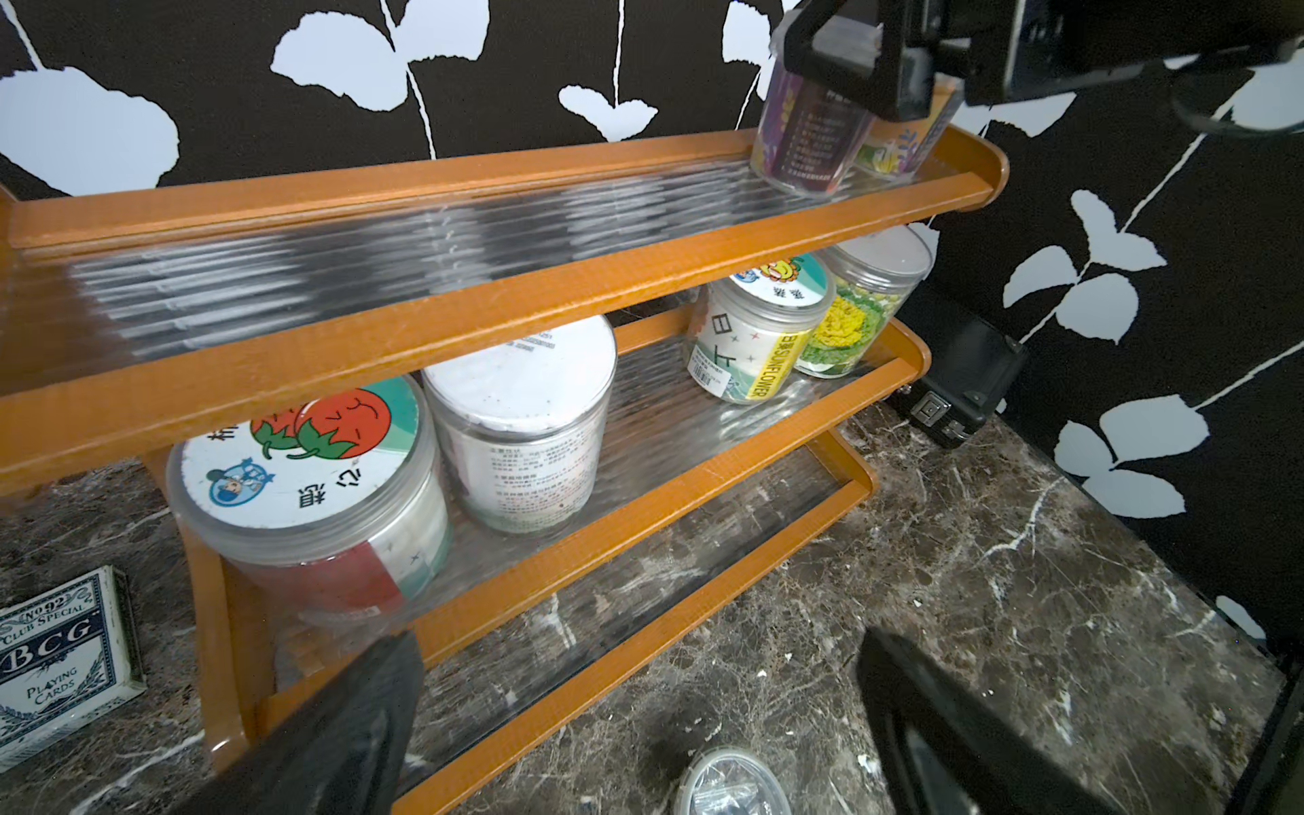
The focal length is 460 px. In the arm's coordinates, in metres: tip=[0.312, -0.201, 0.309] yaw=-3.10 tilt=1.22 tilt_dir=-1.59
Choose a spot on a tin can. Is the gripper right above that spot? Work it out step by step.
Tin can: at (758, 312)
Going straight down, the gripper lands at: (566, 788)
Error right in the picture ≈ 0.083 m
Error up in the picture ≈ 0.198 m
Picture right, in the arm's axes = (cos(yaw), sin(yaw)) = (cos(-3.10), sin(-3.10)) = (-0.999, -0.042)
Picture up, in the arm's axes = (-sin(yaw), cos(yaw)) = (0.042, -0.999)
Move = error right * picture right + error up * picture up = 0.083 * (-0.999, -0.042) + 0.198 * (0.042, -0.999) = (-0.075, -0.201) m
Target = tip + move = (0.312, -0.201) + (-0.075, -0.201) = (0.237, -0.402) m
Distance to move = sqrt((-0.075)^2 + (-0.201)^2) = 0.215 m
Lined up (within 0.02 m)? 0.215 >= 0.02, so no
